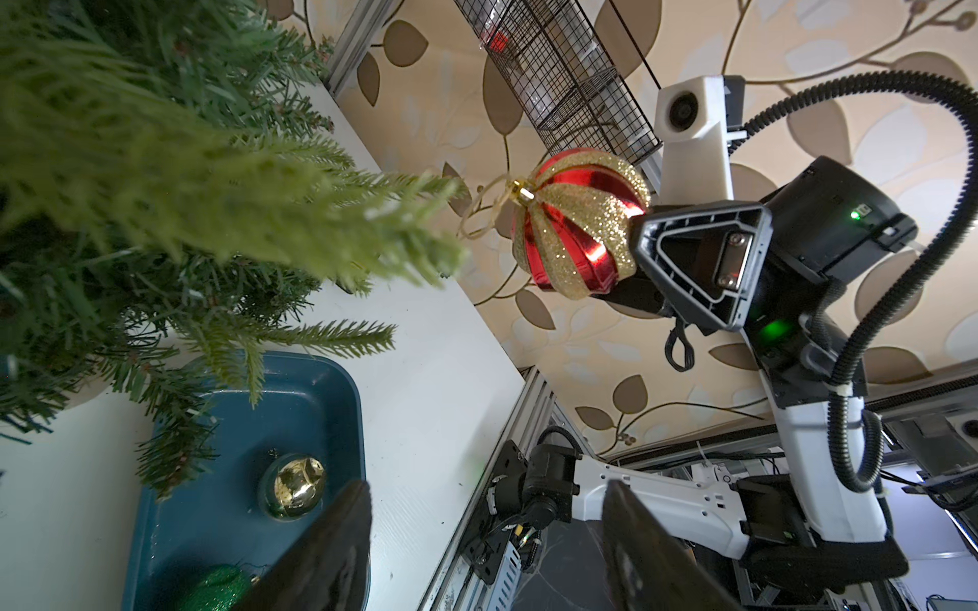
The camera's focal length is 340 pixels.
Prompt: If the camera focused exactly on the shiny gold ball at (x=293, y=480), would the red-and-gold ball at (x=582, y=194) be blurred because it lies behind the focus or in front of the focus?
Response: in front of the focus

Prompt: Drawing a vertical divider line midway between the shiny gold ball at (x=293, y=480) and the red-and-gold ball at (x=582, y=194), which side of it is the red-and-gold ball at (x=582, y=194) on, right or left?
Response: right

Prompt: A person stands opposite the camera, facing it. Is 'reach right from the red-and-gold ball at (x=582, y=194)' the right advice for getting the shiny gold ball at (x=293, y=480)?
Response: yes

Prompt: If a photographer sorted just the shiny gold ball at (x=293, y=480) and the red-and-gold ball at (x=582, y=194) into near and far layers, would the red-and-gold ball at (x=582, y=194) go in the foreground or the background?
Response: the foreground

